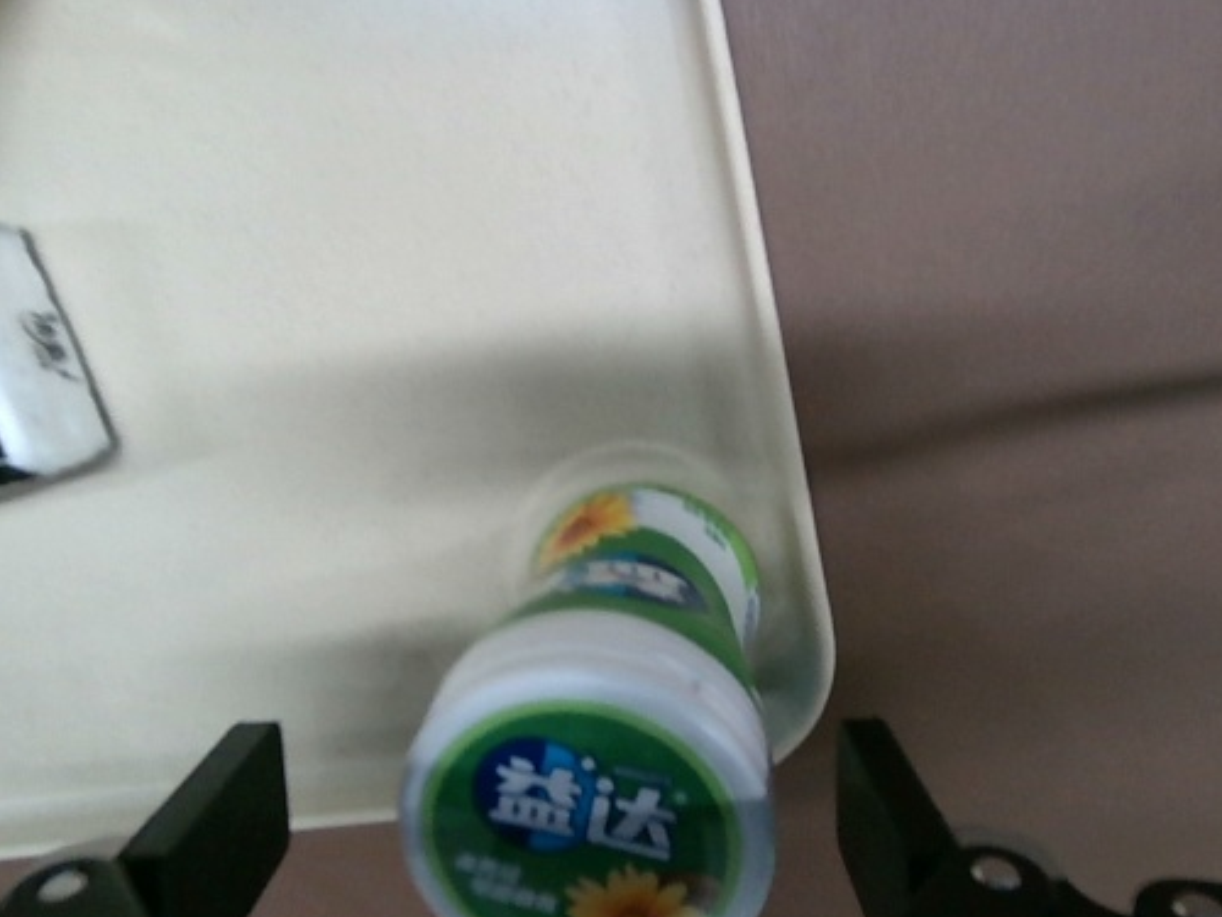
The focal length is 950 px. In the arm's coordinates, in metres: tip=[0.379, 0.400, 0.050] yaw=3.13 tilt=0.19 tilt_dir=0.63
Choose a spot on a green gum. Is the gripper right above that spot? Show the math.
Green gum: at (614, 759)
Where the gripper would land: (570, 730)
Offset right in the picture ≈ 0.013 m
Offset up in the picture ≈ 0.014 m (as if seen from straight overhead; perspective puts the point's pixel below the landing spot)
Picture right, in the arm's axes = (cos(yaw), sin(yaw)) = (cos(3.13), sin(3.13)) = (-1.000, 0.012)
Picture up, in the arm's axes = (-sin(yaw), cos(yaw)) = (-0.012, -1.000)
Move = offset right × picture right + offset up × picture up = 0.013 × (-1.000, 0.012) + 0.014 × (-0.012, -1.000) = (-0.013, -0.014) m
Goal = tip + move = (0.379, 0.400) + (-0.013, -0.014) = (0.366, 0.386) m
Length of the move = √((-0.013)² + (-0.014)²) = 0.019 m
Lined up (within 0.02 m)? 0.019 < 0.02, so yes
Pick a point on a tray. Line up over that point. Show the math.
Tray: at (328, 434)
Where the gripper would land: (570, 730)
Offset right in the picture ≈ -0.066 m
Offset up in the picture ≈ 0.033 m
Picture right, in the arm's axes = (cos(yaw), sin(yaw)) = (cos(3.13), sin(3.13)) = (-1.000, 0.012)
Picture up, in the arm's axes = (-sin(yaw), cos(yaw)) = (-0.012, -1.000)
Move = offset right × picture right + offset up × picture up = -0.066 × (-1.000, 0.012) + 0.033 × (-0.012, -1.000) = (0.066, -0.034) m
Goal = tip + move = (0.379, 0.400) + (0.066, -0.034) = (0.445, 0.366) m
Length of the move = √(0.066² + (-0.034)²) = 0.074 m
Lined up before moving (within 0.02 m)? 0.074 ≥ 0.02, so no
